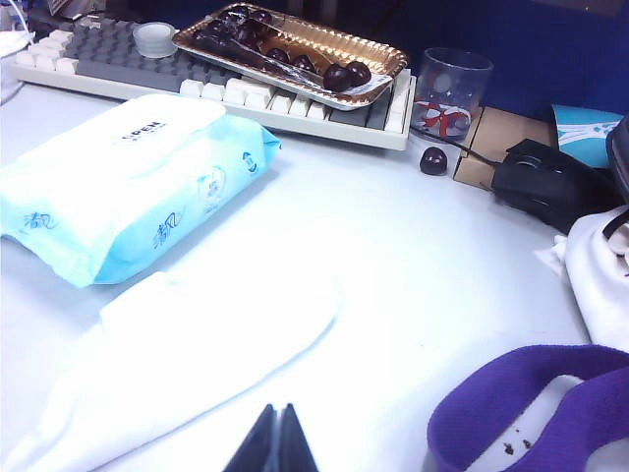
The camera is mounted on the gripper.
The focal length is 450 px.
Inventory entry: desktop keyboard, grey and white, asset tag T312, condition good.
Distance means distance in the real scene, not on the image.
need distance pixel (459, 43) to pixel (217, 72) That's roughly 11.5 inches.
Say the depth of pixel (28, 207). Looks like 10.8 inches.
How far back from the lens is the point seen at (186, 354)? The depth is 9.7 inches.
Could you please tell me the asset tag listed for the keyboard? The keyboard's asset tag is T312.
what's the real distance the packet seen at (128, 192) to the point seen at (186, 354) Just about 4.3 inches.
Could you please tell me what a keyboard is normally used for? Typing on a computer.
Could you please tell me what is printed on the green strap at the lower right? The strap at the lower right is actually purple, not green.
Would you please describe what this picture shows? A white table holds a pale blue packet, a white cloth, a purple strap and a clear cup, with a gold tray of dark round fruit resting on a keyboard at the back.
